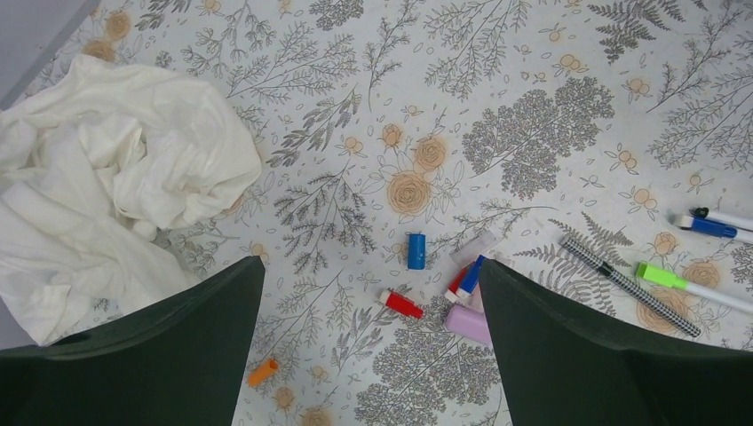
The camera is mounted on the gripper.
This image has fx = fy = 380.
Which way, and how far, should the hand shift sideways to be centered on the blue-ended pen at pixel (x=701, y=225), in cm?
26.2 cm to the right
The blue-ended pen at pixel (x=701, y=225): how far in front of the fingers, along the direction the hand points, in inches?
~4.3 in
